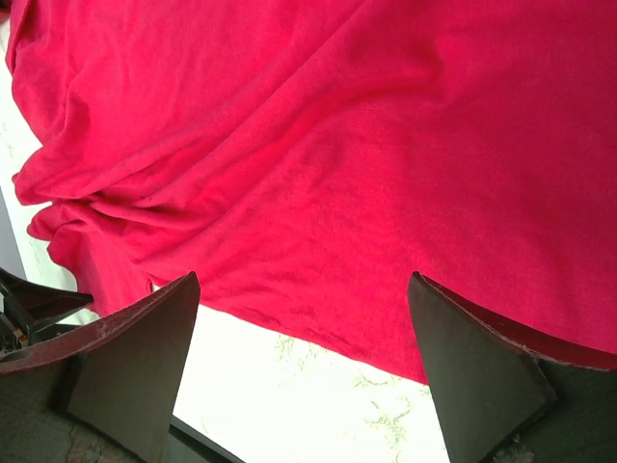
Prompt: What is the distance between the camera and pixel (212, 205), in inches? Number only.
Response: 11.6

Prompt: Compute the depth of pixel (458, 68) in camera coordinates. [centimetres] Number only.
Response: 16.6

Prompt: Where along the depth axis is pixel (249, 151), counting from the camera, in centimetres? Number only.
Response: 24.8

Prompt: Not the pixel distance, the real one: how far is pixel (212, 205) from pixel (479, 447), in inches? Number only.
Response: 9.7

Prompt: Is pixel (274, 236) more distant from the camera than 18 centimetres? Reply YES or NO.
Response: YES.

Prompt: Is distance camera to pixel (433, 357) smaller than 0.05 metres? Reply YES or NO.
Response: NO.

